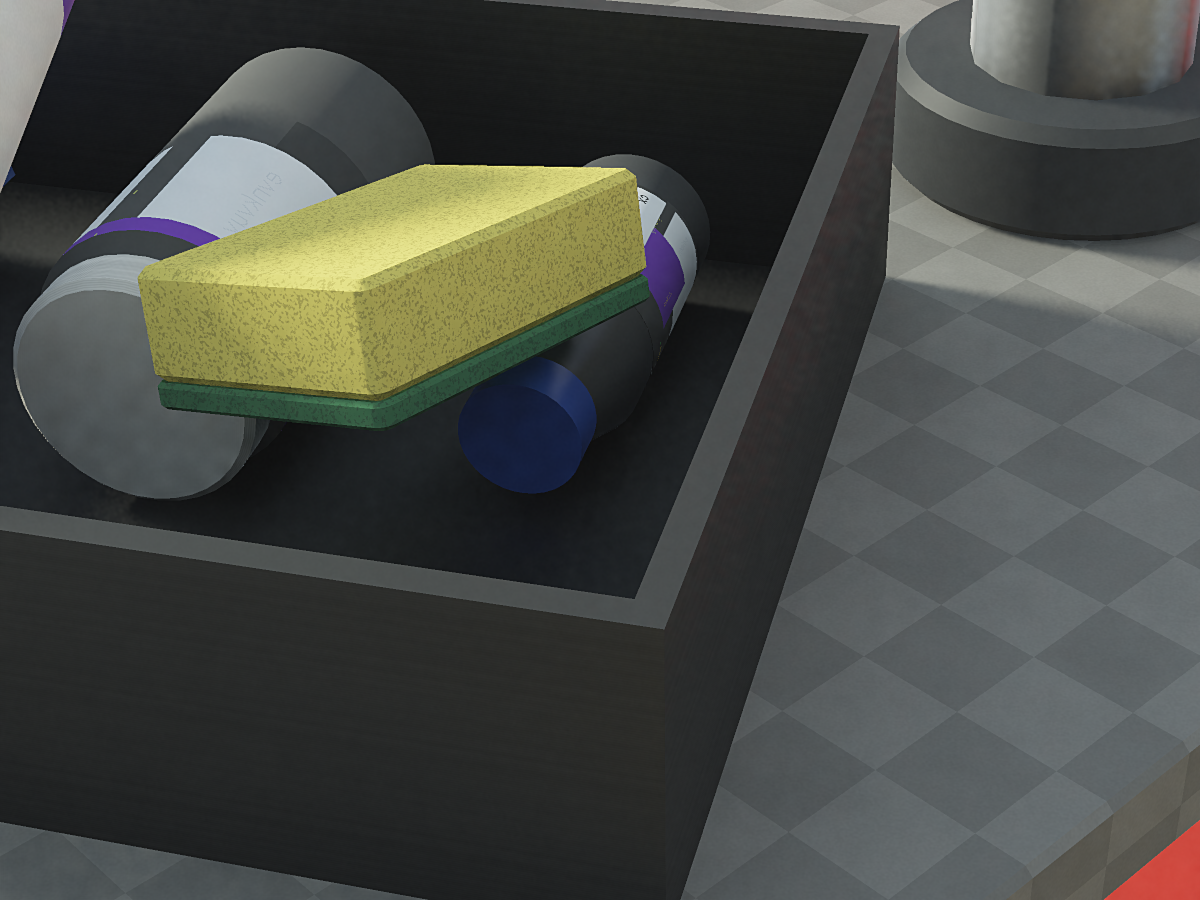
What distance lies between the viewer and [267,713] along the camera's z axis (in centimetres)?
42.3

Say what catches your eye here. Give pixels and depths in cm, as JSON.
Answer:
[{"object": "sponge", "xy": [394, 293], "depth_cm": 44.9}]

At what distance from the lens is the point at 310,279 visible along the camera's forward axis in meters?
0.450

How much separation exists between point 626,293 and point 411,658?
137 millimetres

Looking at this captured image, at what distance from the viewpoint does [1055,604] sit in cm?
51.2

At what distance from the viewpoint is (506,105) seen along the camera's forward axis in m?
0.630

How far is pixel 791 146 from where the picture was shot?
61.4 centimetres

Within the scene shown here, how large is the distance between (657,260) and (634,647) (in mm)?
197

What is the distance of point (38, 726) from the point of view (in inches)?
17.38

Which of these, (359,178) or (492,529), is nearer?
(492,529)

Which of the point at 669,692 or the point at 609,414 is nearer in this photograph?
the point at 669,692

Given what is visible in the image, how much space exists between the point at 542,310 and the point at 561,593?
0.357 feet

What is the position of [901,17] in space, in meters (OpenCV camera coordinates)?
(0.104, -0.149, 0.785)

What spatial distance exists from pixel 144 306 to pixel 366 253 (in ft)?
0.167

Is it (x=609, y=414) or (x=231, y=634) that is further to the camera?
(x=609, y=414)

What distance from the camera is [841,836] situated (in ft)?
1.482

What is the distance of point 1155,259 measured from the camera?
64.2cm

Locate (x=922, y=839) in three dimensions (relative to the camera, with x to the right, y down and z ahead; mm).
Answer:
(64, 77, 451)
